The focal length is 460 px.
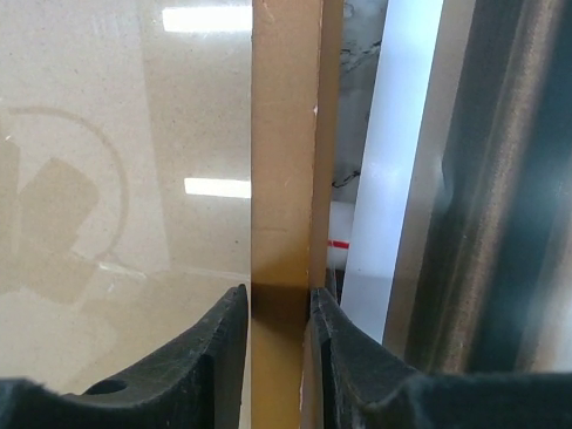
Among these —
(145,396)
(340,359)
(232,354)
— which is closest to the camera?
(145,396)

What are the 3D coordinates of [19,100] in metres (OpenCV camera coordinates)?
(-0.116, -0.049, 0.202)

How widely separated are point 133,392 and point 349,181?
0.13 m

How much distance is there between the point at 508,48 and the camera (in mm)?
151

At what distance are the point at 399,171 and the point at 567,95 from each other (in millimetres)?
59

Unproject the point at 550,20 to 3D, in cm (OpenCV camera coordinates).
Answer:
(8.4, -6.2, 14.6)

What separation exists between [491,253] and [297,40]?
0.330 ft

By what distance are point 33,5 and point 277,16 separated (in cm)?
12.1

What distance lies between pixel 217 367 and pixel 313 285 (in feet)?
0.20

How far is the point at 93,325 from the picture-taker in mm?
238

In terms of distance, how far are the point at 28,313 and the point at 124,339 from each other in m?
0.07

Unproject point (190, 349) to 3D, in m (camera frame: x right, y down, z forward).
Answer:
(-0.019, 0.028, 0.093)

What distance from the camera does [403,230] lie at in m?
0.17

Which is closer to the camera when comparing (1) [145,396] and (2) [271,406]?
(1) [145,396]

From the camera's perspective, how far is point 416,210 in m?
0.17

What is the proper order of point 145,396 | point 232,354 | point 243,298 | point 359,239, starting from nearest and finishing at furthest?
point 145,396 → point 232,354 → point 243,298 → point 359,239

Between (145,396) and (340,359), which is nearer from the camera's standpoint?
(145,396)

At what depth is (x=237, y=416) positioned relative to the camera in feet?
0.41

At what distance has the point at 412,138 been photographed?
0.546ft

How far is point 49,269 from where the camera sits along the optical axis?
0.741 feet

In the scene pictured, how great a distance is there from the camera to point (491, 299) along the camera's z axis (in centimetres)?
16.5

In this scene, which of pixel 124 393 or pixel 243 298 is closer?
pixel 124 393

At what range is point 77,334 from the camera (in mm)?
245
